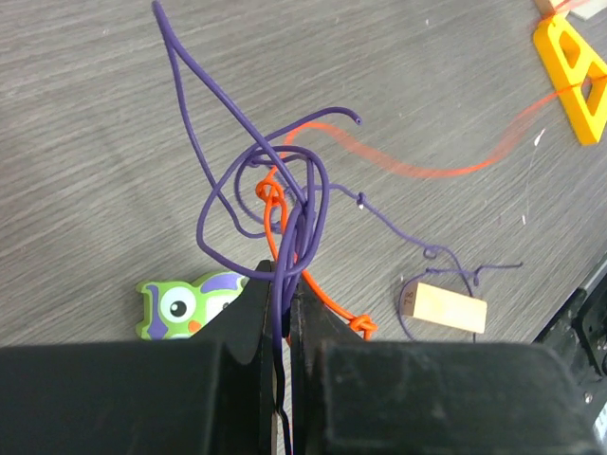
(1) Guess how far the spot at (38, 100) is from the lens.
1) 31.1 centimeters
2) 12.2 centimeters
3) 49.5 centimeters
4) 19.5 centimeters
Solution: 4
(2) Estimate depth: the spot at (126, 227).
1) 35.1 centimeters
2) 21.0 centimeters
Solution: 2
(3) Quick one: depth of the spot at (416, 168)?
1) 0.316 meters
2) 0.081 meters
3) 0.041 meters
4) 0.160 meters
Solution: 1
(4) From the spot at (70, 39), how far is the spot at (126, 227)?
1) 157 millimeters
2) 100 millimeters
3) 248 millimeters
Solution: 2
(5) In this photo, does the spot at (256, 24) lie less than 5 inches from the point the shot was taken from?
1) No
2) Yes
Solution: 1
